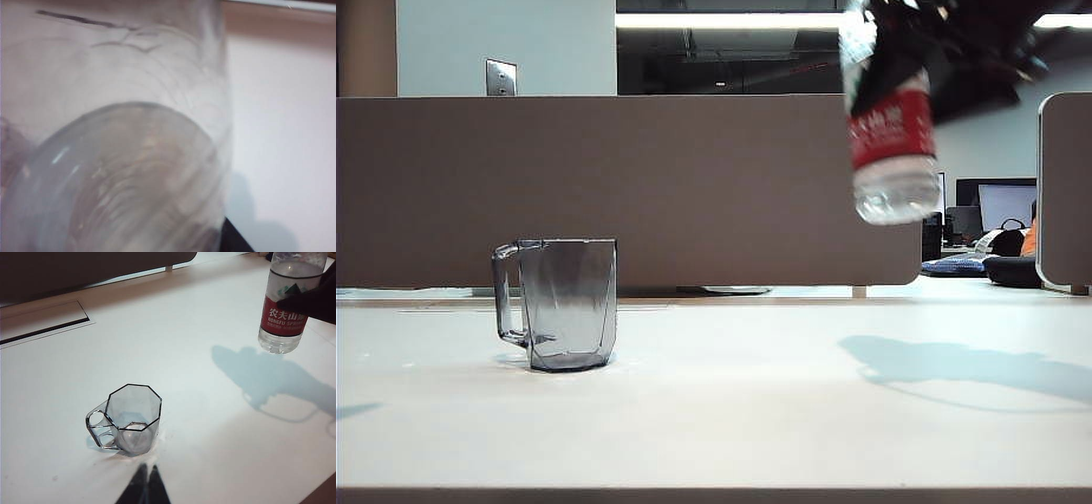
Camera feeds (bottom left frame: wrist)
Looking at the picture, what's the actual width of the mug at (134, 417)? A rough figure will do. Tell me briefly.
0.10 m
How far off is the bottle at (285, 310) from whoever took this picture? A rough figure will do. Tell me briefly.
Approximately 0.32 m.
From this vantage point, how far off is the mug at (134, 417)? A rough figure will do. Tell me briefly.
0.42 m from the camera.
